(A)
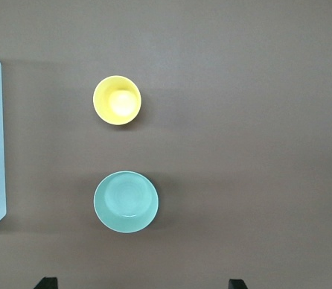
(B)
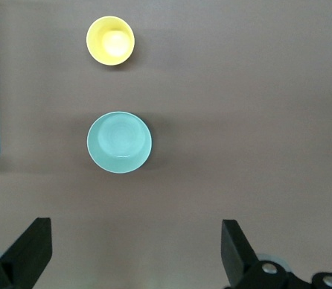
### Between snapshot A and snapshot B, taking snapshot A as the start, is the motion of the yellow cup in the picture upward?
Yes.

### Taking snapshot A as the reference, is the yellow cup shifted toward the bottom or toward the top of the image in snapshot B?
Toward the top.

